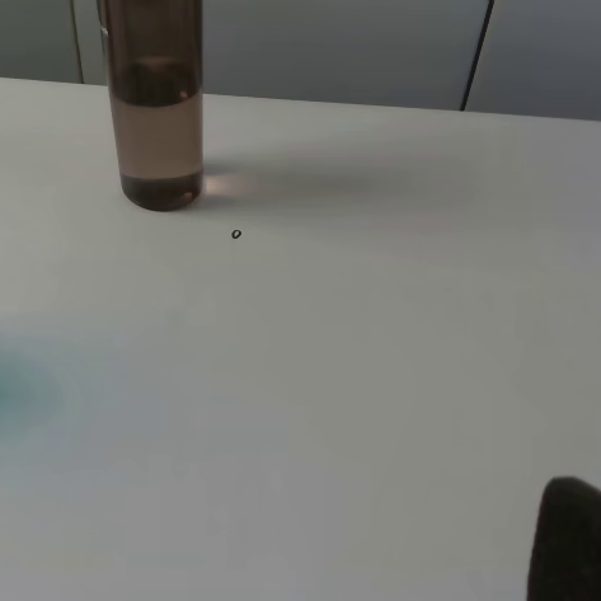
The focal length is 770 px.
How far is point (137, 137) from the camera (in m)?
0.529
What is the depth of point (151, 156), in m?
0.539
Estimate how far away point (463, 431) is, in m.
0.443
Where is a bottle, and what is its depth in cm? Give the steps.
Location: (151, 37)
Opposite edges: (111, 105), (200, 104)
Span in pixels = sqrt((200 - 111)**2 + (105 - 104)**2) = 89 px
Real span ~ 5.9 cm
Distance from the camera = focal length * real span / span in pixels = 770 * 5.9 / 89 = 51.0 cm
